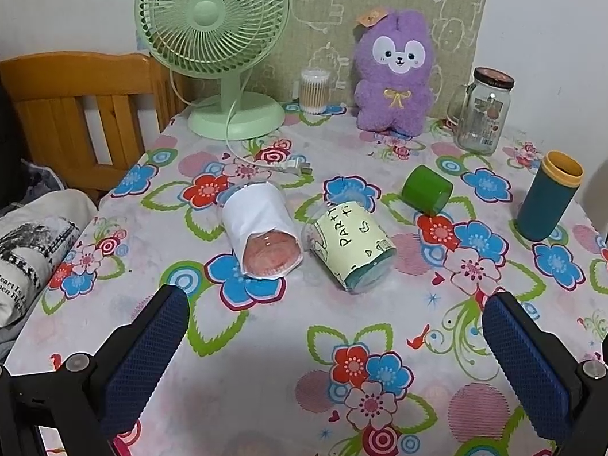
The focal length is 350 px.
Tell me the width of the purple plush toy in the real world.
About 5.2 inches across.
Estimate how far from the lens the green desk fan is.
16.3 inches, roughly.
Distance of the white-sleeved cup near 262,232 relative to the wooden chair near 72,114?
Close to 28.0 inches.
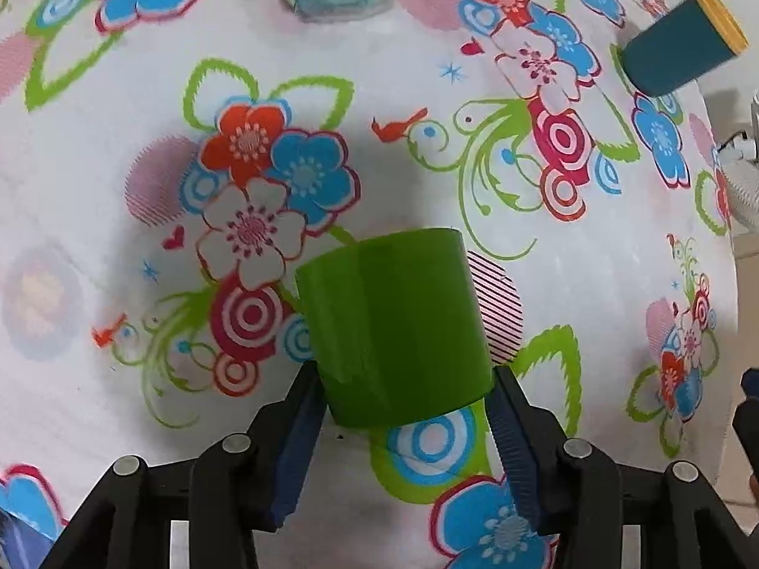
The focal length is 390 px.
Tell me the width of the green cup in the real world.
About 1.8 inches across.
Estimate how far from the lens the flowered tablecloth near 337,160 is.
6.0 inches, roughly.
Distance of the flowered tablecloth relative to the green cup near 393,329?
Close to 3.5 inches.
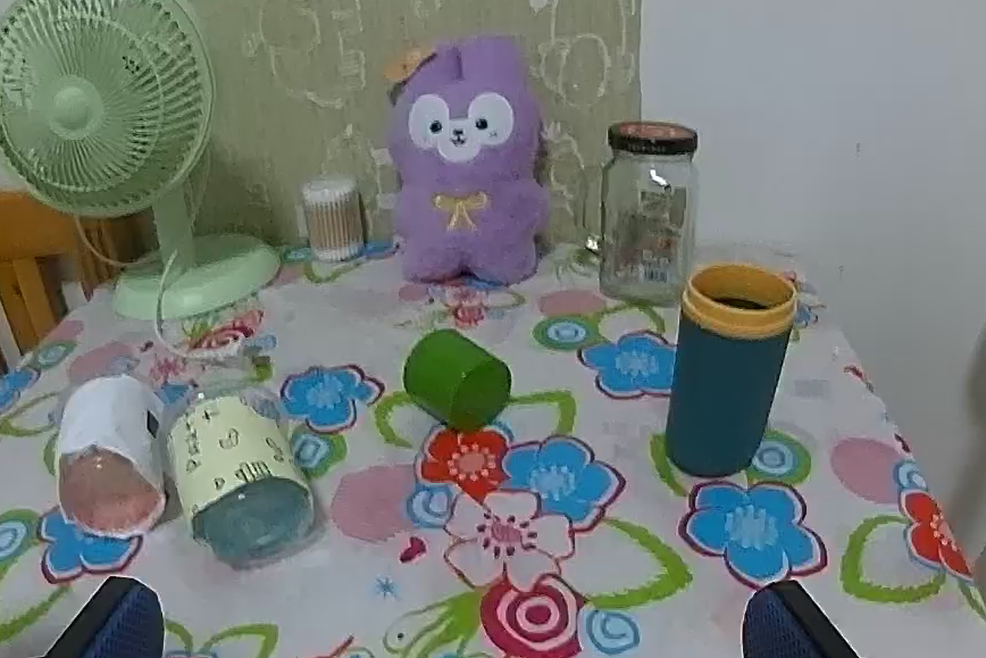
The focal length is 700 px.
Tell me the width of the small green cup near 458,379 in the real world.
About 2.6 inches across.
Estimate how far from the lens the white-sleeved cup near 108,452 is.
13.2 inches, roughly.
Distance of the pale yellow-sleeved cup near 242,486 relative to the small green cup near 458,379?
Close to 5.9 inches.
